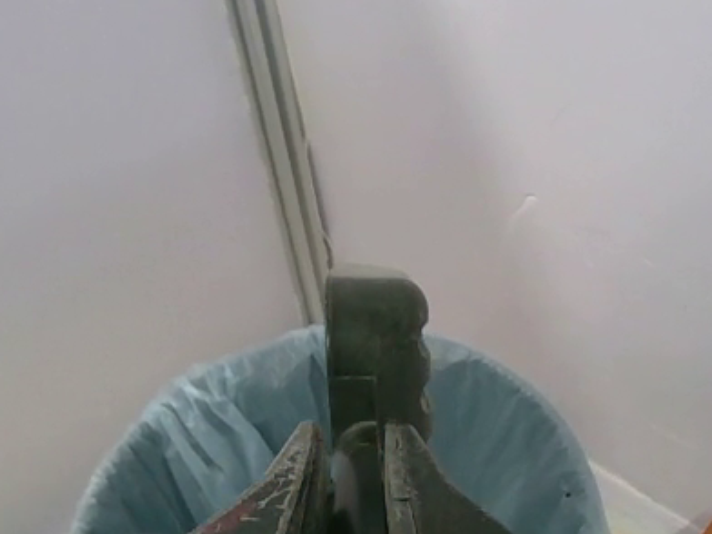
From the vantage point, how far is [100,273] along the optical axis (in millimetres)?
605

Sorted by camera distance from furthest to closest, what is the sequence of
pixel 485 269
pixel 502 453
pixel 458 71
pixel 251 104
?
pixel 251 104 > pixel 485 269 > pixel 458 71 > pixel 502 453

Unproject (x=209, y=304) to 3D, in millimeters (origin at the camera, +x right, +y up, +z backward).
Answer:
(-141, -37, -695)

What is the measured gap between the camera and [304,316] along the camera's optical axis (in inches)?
31.15

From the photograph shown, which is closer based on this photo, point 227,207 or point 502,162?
point 502,162

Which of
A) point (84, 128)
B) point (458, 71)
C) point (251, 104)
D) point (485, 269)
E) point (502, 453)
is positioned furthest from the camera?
point (251, 104)

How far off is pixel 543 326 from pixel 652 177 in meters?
0.179

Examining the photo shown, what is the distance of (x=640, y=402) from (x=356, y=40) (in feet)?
1.156

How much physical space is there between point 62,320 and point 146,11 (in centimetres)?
25.2

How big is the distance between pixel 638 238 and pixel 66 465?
527 mm

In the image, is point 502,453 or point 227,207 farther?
point 227,207

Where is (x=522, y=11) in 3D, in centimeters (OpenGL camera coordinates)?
(10.1, 15.3, -44.1)

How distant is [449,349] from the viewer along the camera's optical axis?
14.93 inches

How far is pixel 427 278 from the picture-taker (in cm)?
65.5

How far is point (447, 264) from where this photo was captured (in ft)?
2.047

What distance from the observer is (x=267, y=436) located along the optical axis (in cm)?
39.1

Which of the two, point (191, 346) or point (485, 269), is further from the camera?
point (191, 346)

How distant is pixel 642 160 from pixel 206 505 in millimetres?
322

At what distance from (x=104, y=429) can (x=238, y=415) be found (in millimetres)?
336

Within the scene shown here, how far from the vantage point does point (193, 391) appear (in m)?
0.374

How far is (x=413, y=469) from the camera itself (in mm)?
111

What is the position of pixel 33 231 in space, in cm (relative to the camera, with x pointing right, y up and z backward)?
(-24.5, 2.6, -55.3)

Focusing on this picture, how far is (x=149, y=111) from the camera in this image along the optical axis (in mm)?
584
